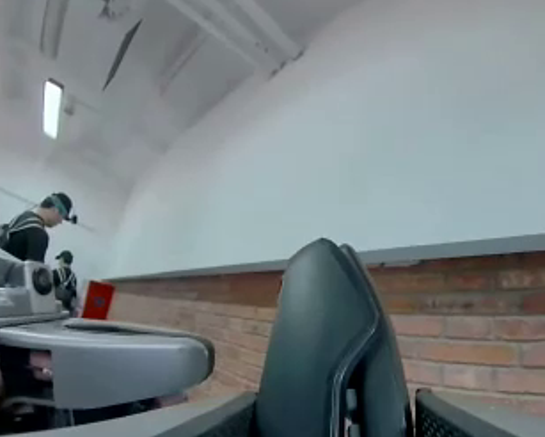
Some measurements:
depth from camera for the point at [276, 32]
Use centimetres. Number only.

165.9

what's the real distance the point at [201, 404] to the point at [148, 434]
Use centimetres. Number only.

2.9

In this picture, how far from the camera is the point at [201, 404]? Use centimetres. Number only.

9.1

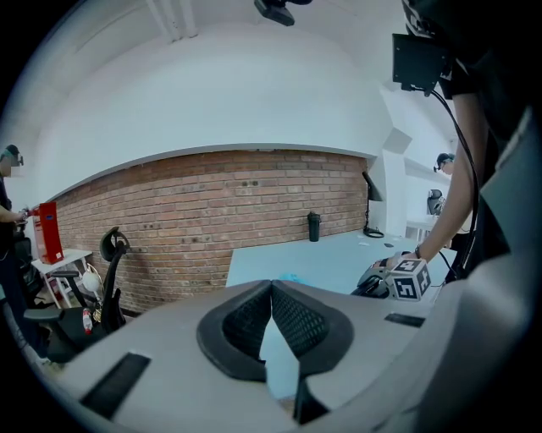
depth from camera for the point at [248, 123]
Use centimetres. Number only.

66.7

what's the real distance the point at [268, 239] to the point at [248, 123]
Use centimetres. Number only.

78.2

In this picture, how far from the camera is the point at [272, 217]? Use centimetres. Number only.

89.2

